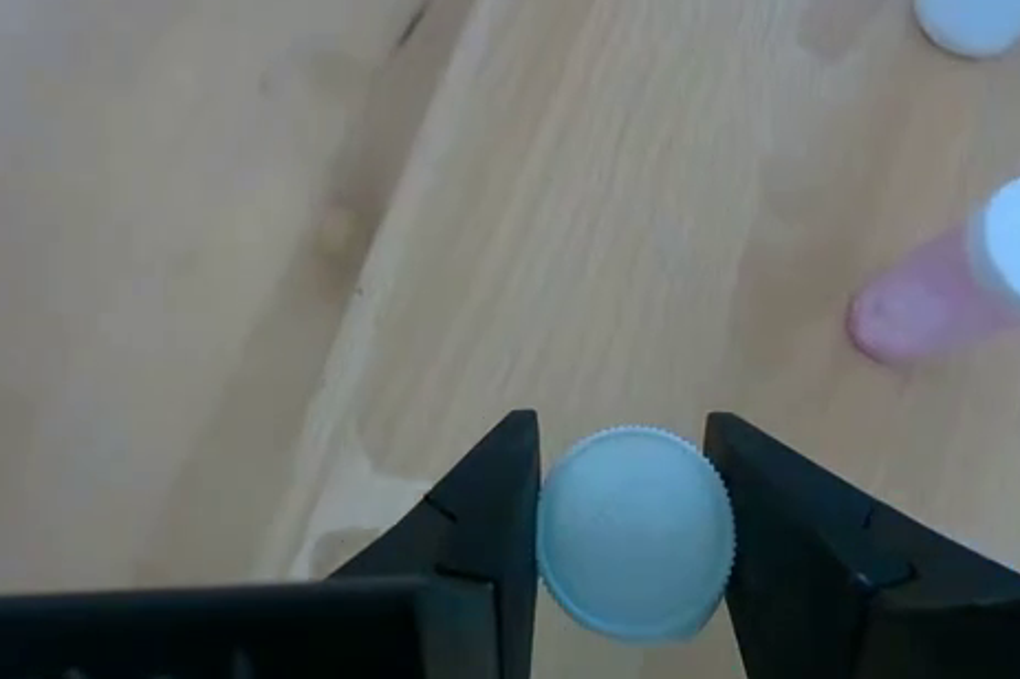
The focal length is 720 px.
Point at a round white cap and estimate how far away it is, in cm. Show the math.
Position in the image: (635, 539)
Edges: (634, 428), (634, 640)
Apparent span = 640 - 428 = 212 px
Actual span ≈ 2.6 cm
Depth = focal length * actual span / apparent span = 720 * 2.6 / 212 = 8.8 cm
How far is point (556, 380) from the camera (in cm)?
18.0
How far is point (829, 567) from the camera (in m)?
0.07
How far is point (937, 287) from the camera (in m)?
0.15
